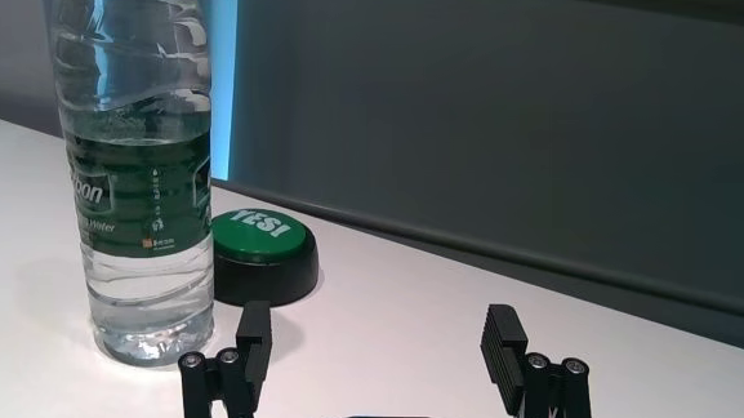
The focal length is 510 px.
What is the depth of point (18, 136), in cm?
52.6
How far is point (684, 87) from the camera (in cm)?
55.0
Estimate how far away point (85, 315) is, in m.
0.296
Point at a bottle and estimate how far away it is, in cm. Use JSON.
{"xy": [130, 61], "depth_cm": 18.8}
